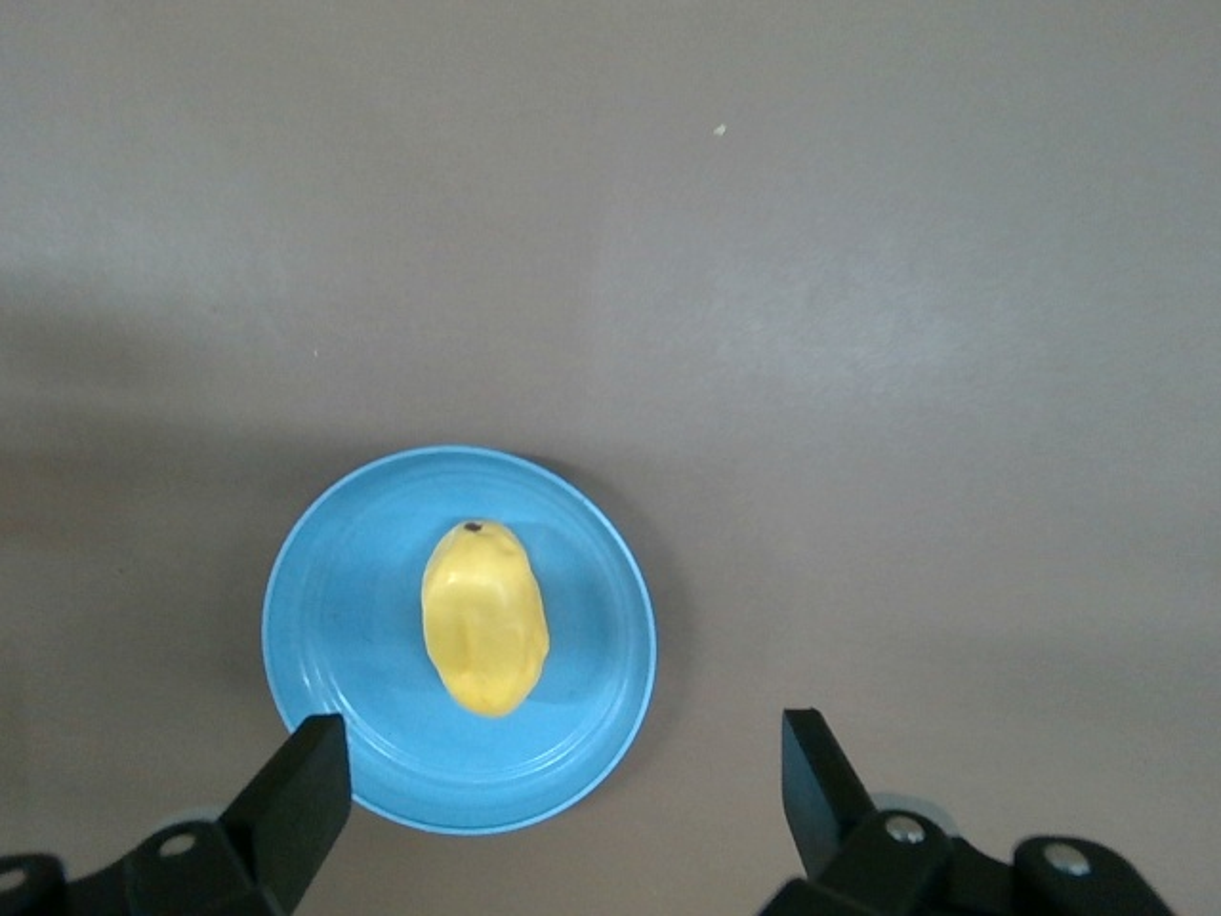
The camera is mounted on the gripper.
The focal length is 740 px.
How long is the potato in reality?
I'd guess 8.8 centimeters.
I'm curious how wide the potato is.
5.2 centimeters
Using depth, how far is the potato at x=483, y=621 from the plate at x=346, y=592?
approx 10.4 centimeters
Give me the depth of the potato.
That's 31.9 centimeters.
